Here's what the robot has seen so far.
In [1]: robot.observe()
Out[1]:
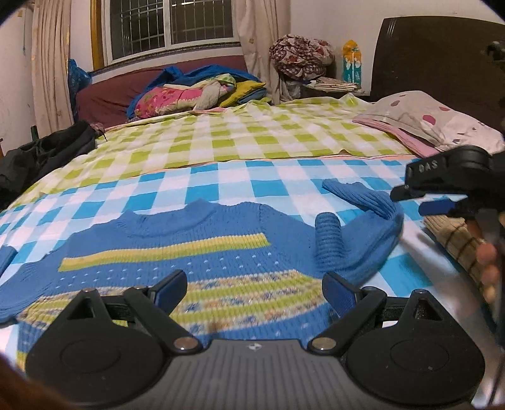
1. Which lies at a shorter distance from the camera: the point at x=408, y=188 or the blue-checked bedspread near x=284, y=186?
point at x=408, y=188
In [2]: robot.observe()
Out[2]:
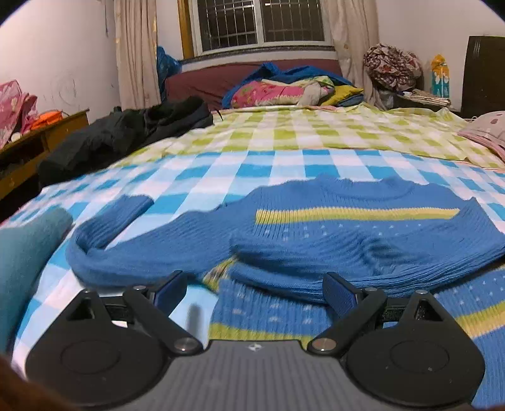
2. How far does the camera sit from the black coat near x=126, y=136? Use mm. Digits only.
602
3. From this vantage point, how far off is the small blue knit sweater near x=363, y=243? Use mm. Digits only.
179
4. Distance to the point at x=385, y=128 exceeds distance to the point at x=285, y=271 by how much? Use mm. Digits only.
441
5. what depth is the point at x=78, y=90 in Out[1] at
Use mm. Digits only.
1487
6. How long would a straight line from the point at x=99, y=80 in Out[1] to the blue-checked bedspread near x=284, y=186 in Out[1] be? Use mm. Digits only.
2274
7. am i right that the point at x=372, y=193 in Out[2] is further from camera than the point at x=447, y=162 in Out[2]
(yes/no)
no
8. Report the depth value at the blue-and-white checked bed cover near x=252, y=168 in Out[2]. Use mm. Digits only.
400
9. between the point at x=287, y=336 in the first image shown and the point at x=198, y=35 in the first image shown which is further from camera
point at x=198, y=35 in the first image shown
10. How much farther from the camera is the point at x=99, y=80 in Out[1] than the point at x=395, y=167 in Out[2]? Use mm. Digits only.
1193
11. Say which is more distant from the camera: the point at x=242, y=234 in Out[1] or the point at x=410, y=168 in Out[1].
point at x=242, y=234 in Out[1]
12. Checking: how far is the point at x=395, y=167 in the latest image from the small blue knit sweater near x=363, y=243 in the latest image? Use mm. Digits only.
283
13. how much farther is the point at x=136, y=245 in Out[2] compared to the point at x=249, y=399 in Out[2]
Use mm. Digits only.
171
